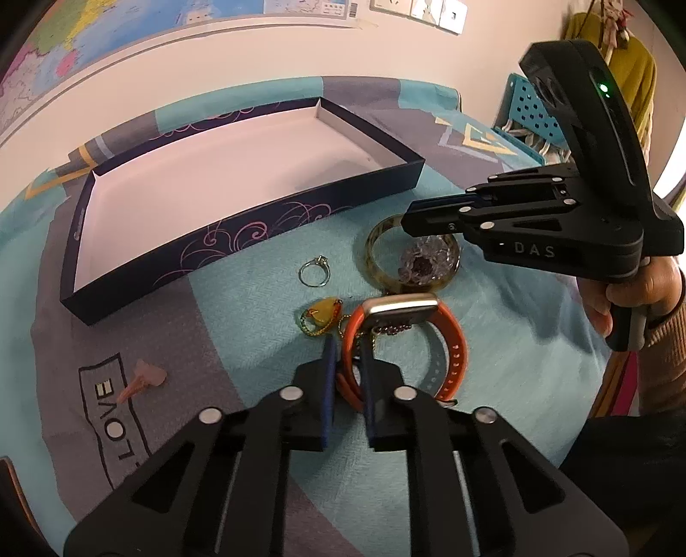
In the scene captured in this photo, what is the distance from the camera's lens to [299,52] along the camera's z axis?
0.929ft

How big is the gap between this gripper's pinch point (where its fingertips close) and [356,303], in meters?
0.030

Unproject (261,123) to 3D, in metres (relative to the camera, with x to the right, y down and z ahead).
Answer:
(-0.100, -0.182, 0.265)

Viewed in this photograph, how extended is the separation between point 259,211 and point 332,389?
10.9 cm

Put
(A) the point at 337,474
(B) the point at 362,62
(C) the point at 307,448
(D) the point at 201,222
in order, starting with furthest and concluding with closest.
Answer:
(B) the point at 362,62 > (D) the point at 201,222 > (A) the point at 337,474 > (C) the point at 307,448

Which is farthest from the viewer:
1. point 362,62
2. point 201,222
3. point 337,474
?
point 362,62

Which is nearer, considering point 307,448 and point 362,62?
point 307,448

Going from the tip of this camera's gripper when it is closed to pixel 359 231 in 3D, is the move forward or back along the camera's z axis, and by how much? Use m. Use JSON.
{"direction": "forward", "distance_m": 0.057}

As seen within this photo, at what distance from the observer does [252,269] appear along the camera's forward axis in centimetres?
15.8

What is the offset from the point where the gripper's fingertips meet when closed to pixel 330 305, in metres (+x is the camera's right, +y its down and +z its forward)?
(-0.008, -0.019, 0.008)

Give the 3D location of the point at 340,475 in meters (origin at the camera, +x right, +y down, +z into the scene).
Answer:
(-0.002, 0.092, 0.096)

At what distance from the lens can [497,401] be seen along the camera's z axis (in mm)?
123

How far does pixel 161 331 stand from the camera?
0.406 ft

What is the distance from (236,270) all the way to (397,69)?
488 mm

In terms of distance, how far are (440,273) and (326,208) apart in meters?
0.090

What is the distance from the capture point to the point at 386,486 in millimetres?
94

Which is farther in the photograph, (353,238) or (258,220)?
(353,238)

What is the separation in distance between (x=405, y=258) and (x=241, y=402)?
12.9 centimetres

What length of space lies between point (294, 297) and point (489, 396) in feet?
0.425

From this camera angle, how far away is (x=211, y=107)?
26.7 cm

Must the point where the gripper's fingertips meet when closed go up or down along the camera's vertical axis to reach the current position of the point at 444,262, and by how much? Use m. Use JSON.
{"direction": "up", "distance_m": 0.043}

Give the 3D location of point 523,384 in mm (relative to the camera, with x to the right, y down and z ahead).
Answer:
(113, 69, 129)

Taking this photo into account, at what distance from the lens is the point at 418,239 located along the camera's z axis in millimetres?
172

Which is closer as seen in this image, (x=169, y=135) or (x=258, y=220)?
(x=258, y=220)

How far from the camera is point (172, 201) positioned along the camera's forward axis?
0.183m

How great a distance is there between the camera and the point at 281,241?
0.173 m

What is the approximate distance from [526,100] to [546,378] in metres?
0.862
